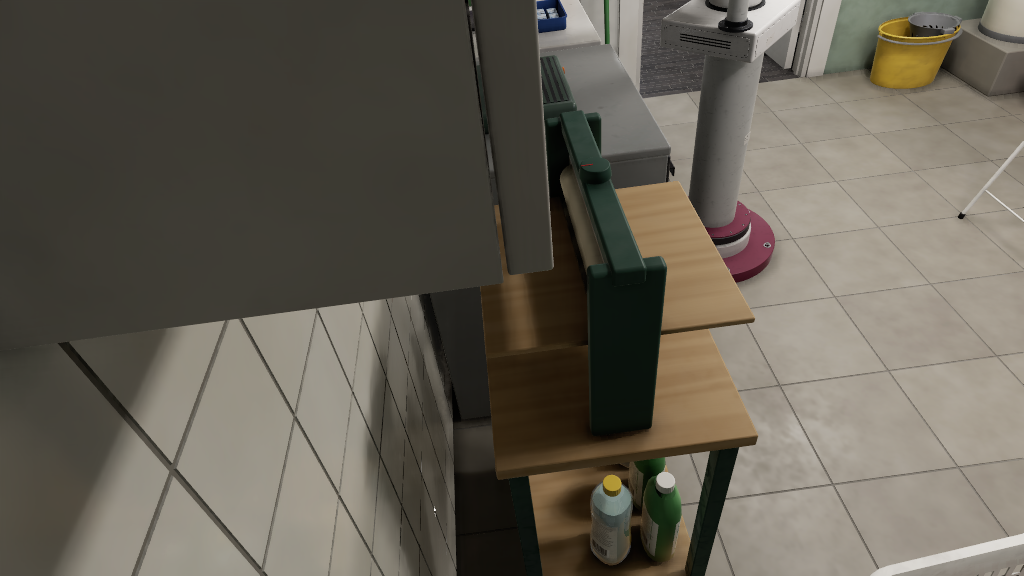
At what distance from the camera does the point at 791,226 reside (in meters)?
2.382

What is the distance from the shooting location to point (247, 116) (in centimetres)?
18.3

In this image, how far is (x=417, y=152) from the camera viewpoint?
0.643ft

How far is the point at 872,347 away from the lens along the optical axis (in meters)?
1.906

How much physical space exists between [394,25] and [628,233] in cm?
58.5

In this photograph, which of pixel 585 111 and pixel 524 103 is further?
pixel 585 111

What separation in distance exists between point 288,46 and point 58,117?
0.072 meters

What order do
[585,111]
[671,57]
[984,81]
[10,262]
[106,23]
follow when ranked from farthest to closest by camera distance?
[671,57] > [984,81] > [585,111] > [10,262] > [106,23]

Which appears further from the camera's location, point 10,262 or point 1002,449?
point 1002,449

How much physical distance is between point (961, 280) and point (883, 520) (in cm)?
103.5

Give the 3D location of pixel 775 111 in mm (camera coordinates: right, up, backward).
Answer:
(1322, 885, -3063)

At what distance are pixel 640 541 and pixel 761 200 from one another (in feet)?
5.564

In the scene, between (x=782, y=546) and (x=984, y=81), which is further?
(x=984, y=81)

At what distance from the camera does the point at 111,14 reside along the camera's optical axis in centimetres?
16.1

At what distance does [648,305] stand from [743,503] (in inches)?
43.04

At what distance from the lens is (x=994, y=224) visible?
2277 millimetres

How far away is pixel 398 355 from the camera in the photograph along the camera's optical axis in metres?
1.144

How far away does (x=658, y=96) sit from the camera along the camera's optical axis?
3310 mm

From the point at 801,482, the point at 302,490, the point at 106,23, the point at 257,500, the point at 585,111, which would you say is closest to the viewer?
the point at 106,23

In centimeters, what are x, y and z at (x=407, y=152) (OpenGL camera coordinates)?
(-3.3, 4.3, -19.6)

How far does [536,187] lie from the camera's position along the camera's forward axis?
211 millimetres

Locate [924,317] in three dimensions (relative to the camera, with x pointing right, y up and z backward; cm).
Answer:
(133.4, -9.5, -197.6)

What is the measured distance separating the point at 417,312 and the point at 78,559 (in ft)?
3.785
